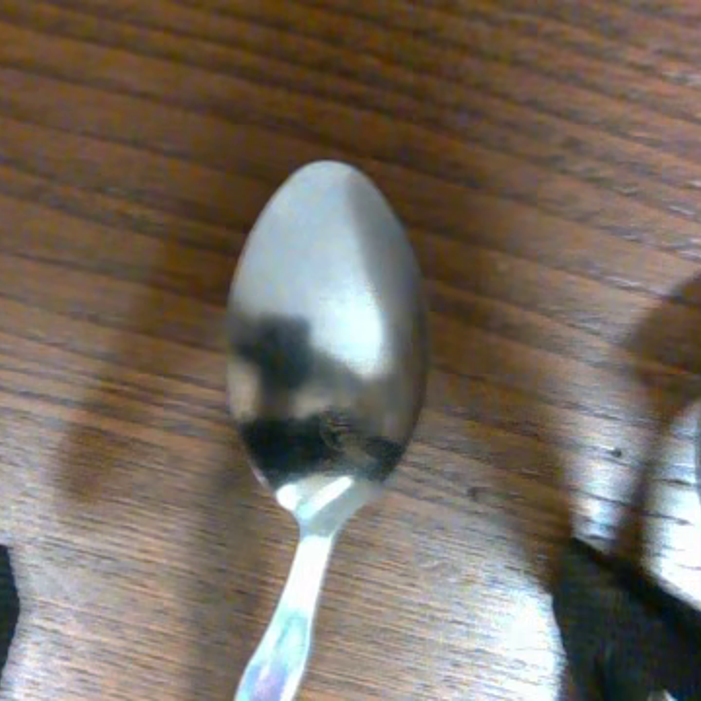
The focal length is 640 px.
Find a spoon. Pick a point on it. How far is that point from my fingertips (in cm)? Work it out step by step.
Where the fingertips would meet: pixel (283, 576), depth ≈ 9.5 cm
Spoon: pixel (324, 298), depth ≈ 7.4 cm
Forward = object depth − fingertip depth = 7.4 − 9.5 = -2.1 cm
Right of the fingertips ≈ 0.5 cm
Down from the fingertips ≈ -4.0 cm
Total distance = √(forward² + right² + down²) = √((-2.1)² + 0.5² + (-4.0)²) = 4.5 cm
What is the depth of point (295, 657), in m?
0.106
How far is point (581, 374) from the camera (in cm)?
8.4
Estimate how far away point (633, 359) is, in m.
0.083
